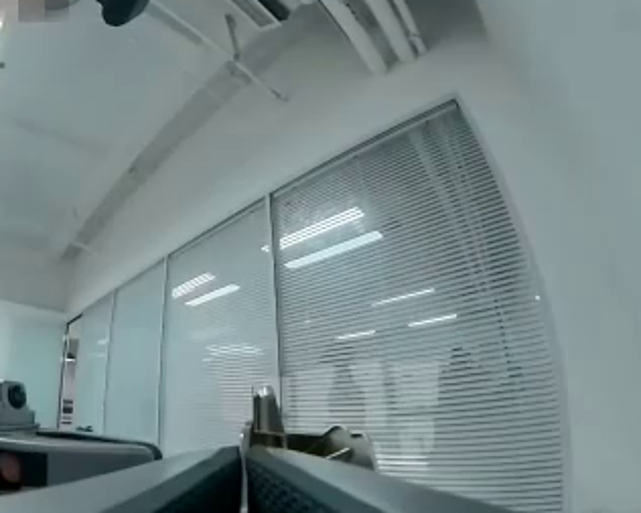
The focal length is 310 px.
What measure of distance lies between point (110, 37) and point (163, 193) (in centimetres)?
136.6

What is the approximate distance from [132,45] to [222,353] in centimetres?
208.8

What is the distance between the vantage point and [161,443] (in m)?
1.615

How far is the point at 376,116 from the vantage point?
1456 millimetres

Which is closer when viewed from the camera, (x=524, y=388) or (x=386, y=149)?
(x=524, y=388)

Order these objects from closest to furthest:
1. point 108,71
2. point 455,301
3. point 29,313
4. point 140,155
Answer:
point 455,301 < point 108,71 < point 140,155 < point 29,313

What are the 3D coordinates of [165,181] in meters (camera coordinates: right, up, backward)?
(-1.398, 0.729, -2.566)

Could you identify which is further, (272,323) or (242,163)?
(242,163)

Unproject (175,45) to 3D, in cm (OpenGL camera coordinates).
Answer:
(-88.1, 144.4, -170.1)

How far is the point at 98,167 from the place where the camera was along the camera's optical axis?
2.447 m

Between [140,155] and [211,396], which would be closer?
[211,396]

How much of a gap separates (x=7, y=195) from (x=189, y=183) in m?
2.425

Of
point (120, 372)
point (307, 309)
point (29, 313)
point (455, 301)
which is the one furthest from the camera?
point (29, 313)

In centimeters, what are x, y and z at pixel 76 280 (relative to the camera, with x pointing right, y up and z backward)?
(-363.9, -29.9, -366.2)

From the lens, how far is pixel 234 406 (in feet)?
4.596

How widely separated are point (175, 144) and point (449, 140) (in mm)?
2347

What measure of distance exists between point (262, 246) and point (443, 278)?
0.927m

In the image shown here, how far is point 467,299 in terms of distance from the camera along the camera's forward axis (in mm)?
1066

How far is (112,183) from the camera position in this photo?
8.577 ft

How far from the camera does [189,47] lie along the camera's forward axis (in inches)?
68.73

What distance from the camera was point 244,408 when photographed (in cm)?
136.3

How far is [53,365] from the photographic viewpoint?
326.7cm

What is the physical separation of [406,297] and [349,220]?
441mm
